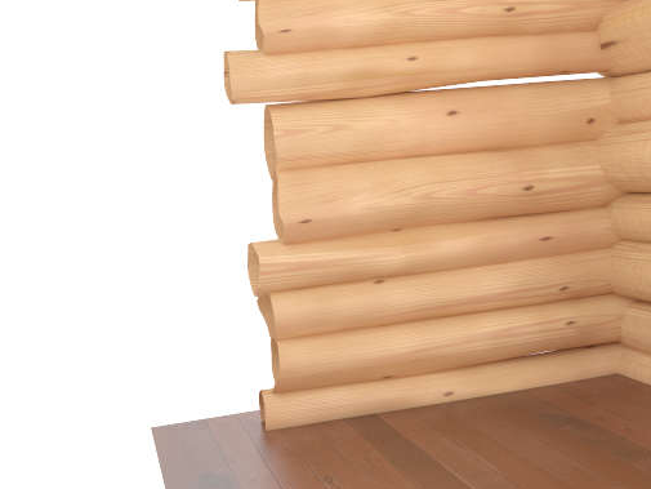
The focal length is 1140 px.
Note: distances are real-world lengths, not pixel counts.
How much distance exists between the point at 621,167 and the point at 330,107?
185 centimetres

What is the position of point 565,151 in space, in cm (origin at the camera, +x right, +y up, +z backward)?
(156, 60, -734)

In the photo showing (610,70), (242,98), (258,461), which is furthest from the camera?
(610,70)

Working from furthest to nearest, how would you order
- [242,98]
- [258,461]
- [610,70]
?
[610,70] → [242,98] → [258,461]

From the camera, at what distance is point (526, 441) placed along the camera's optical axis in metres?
6.02

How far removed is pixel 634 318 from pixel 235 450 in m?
2.68

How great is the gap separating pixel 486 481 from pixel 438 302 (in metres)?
1.97

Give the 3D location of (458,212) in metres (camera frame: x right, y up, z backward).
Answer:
(0.84, 0.20, -7.19)

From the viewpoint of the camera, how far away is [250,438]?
6936mm

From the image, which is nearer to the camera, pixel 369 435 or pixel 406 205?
pixel 369 435

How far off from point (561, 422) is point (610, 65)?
2.50 m

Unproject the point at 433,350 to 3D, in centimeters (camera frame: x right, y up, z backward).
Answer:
(68, -66, -720)

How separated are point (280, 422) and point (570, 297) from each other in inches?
80.7

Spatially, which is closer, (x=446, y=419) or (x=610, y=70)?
(x=446, y=419)

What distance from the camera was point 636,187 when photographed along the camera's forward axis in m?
7.01

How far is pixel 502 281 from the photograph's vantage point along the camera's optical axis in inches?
287

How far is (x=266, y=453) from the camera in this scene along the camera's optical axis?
256 inches

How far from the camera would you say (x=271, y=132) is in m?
7.41

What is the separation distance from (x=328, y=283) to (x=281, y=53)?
4.72ft

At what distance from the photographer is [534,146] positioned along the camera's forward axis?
7.39 metres

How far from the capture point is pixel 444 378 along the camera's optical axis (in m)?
7.27

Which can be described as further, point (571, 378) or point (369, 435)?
point (571, 378)

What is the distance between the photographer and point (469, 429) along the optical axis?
6460mm
